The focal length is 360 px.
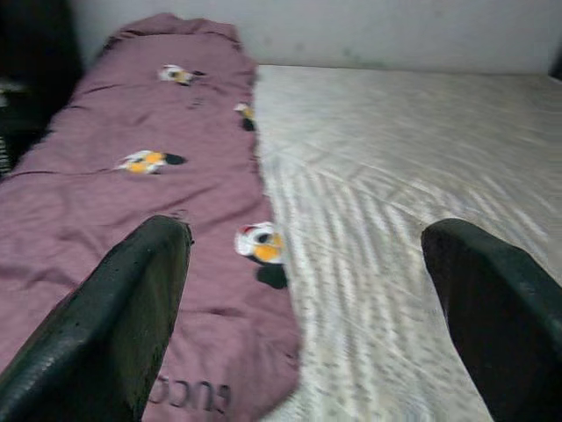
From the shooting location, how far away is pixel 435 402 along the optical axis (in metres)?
0.41

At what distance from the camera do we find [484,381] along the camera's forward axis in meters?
0.08

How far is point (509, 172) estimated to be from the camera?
840mm

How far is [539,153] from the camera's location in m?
0.93

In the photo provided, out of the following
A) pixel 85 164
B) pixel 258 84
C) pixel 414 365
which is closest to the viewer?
pixel 414 365

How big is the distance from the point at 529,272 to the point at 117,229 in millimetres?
592

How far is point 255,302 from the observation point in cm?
47.4

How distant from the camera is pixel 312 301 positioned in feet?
1.71

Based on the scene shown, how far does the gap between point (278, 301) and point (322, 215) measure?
23.0 centimetres

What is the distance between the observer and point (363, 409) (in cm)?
40.6

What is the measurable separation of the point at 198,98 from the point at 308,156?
0.37 meters

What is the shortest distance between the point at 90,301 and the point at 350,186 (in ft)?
2.34

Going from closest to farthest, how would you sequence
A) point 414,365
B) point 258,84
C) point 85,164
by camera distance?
point 414,365 < point 85,164 < point 258,84

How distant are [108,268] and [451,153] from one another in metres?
0.95

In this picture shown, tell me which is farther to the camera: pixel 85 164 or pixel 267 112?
pixel 267 112

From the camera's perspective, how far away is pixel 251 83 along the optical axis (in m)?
1.16

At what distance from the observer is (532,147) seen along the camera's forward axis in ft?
3.16

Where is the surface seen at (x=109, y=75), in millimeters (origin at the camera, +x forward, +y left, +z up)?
(1031, 499, 383)

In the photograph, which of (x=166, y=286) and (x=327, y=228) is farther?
(x=327, y=228)

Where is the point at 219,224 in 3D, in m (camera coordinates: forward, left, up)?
(0.597, 0.105, -0.027)

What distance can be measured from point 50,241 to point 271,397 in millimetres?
408

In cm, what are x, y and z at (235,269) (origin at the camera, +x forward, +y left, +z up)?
(52.3, 6.8, -8.9)

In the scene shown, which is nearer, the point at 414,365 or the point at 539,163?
the point at 414,365
